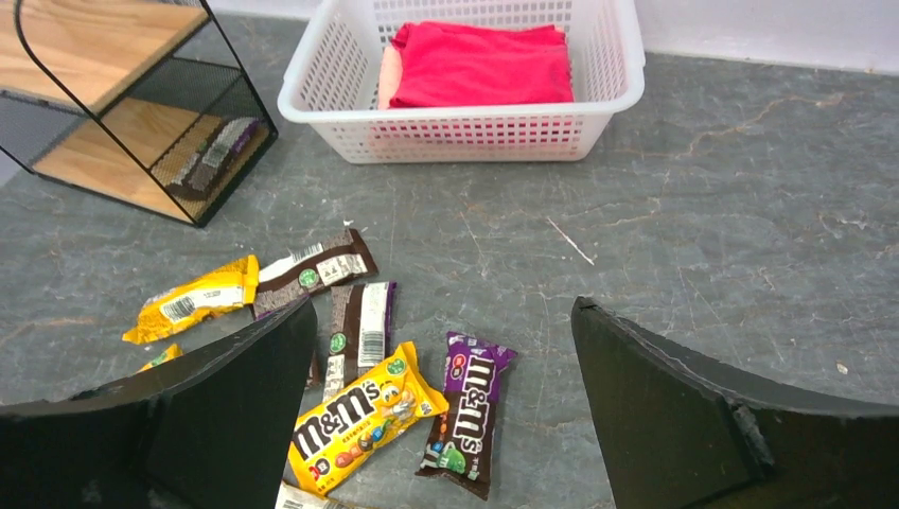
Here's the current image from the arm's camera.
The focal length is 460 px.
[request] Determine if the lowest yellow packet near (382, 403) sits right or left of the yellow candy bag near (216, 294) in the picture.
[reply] Right
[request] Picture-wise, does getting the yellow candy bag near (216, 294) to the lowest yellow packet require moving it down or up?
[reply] Down
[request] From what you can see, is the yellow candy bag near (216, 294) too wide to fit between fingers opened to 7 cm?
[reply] No
